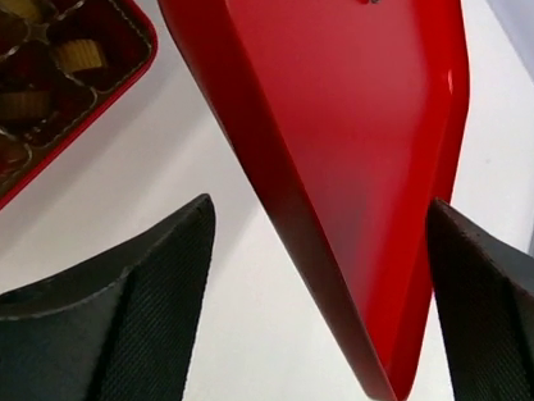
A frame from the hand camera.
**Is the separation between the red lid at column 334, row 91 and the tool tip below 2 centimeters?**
No

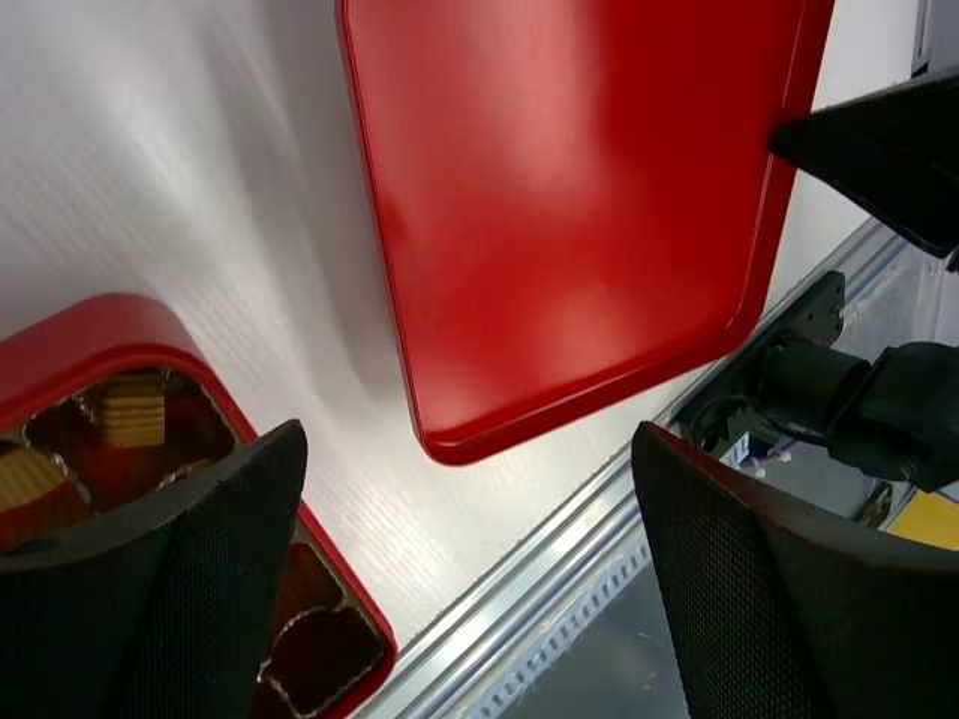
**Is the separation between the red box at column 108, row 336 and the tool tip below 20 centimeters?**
Yes

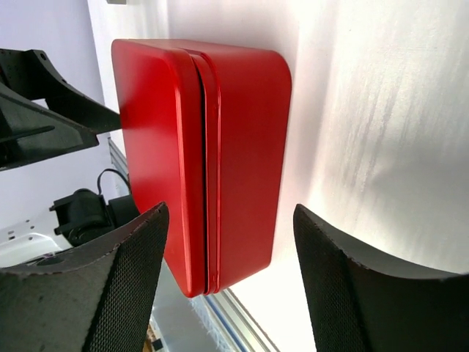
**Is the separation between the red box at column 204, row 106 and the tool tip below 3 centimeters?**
No

